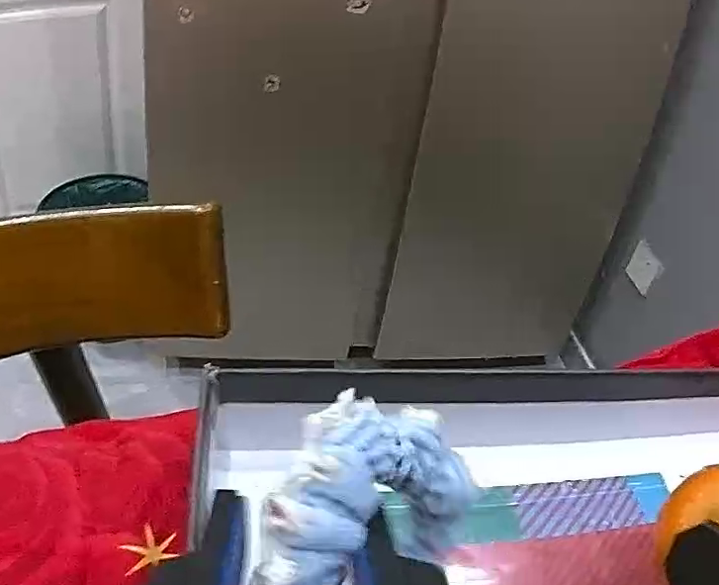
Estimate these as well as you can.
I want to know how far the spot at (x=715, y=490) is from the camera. The camera is 116 millimeters from the spot at (x=715, y=490).
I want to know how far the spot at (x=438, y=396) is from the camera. The camera is 201 millimeters from the spot at (x=438, y=396).
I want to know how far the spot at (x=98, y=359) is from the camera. The camera is 1216 millimeters from the spot at (x=98, y=359).
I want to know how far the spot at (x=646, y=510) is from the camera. The camera is 198 millimeters from the spot at (x=646, y=510).
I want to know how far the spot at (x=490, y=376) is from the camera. The camera is 203 millimeters from the spot at (x=490, y=376).
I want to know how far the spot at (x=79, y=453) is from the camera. The camera is 193 millimeters from the spot at (x=79, y=453).
